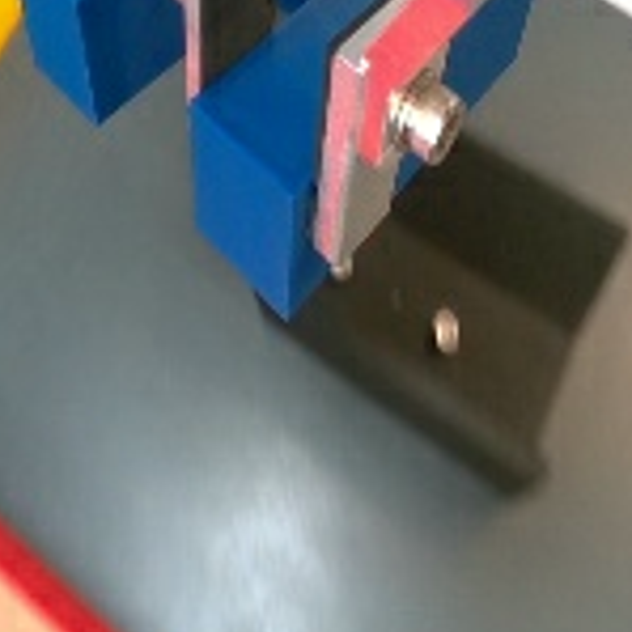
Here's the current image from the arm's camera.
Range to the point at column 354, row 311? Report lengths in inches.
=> 11.5 inches
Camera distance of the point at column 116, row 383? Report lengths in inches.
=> 11.7 inches
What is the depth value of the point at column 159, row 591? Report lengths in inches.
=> 10.9 inches
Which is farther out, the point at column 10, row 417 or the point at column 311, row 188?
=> the point at column 10, row 417
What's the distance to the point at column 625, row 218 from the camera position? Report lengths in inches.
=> 12.0 inches
